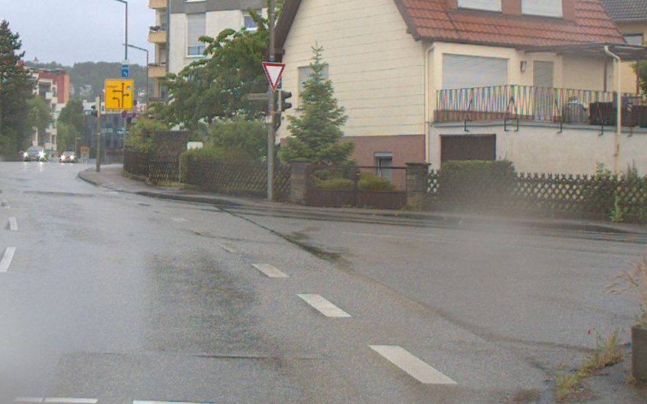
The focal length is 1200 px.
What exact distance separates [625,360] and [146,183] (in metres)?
31.5

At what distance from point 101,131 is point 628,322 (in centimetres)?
5458

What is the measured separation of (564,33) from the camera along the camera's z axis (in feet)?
118

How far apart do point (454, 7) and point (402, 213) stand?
8.97 meters

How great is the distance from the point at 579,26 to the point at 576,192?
7068mm

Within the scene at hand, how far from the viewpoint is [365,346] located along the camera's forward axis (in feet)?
30.6

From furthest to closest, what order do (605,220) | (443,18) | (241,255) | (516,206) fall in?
1. (443,18)
2. (516,206)
3. (605,220)
4. (241,255)

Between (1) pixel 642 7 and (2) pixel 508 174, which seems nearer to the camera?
(2) pixel 508 174

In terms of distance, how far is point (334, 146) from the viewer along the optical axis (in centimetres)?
3198

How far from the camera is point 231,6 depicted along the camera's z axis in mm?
62861

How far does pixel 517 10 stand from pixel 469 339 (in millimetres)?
26693

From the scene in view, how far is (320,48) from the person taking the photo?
37173mm

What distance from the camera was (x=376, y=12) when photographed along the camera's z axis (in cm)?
3488

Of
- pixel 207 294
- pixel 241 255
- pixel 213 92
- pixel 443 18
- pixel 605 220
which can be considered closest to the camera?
pixel 207 294

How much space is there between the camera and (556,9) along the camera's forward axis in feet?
120

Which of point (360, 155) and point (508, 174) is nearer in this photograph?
point (508, 174)

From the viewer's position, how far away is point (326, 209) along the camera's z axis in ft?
95.2

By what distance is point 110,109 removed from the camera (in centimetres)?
6147

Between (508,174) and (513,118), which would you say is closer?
(508,174)

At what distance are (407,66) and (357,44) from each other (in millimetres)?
2454

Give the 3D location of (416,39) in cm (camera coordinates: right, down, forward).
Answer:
(255, -429, 3334)

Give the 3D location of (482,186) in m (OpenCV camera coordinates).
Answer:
(3.69, -0.35, 28.54)

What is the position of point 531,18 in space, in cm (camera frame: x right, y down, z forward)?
(611, -516, 3575)
